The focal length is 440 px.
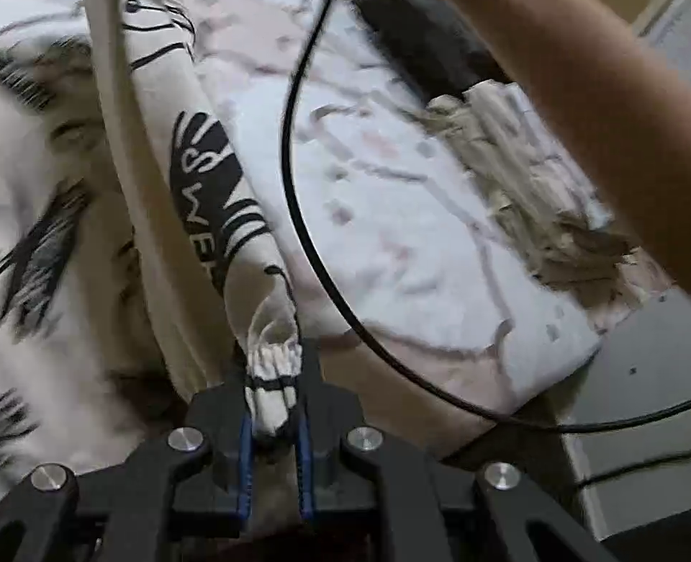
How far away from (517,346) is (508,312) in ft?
0.125

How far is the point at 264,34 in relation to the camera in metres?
0.500

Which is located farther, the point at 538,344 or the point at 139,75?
the point at 538,344

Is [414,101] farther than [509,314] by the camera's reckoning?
Yes

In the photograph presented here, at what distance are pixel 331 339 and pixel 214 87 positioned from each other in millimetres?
260

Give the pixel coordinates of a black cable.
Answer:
(289,183)

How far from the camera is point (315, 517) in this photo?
0.232 ft

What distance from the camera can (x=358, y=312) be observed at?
29.7 centimetres

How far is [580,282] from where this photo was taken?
0.561 m

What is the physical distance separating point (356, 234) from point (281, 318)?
9.57 inches

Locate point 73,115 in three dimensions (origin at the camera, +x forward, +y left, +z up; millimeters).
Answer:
(247, 185, 113)

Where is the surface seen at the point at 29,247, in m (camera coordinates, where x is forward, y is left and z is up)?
(0.183, 0.160, 0.014)

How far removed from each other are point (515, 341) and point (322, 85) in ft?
1.176

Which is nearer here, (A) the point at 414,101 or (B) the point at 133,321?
(B) the point at 133,321

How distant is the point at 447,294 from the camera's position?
0.374 meters

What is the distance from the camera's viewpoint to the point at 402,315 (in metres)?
0.321

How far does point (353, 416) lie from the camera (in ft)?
0.306

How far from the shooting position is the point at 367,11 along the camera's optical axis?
724 mm
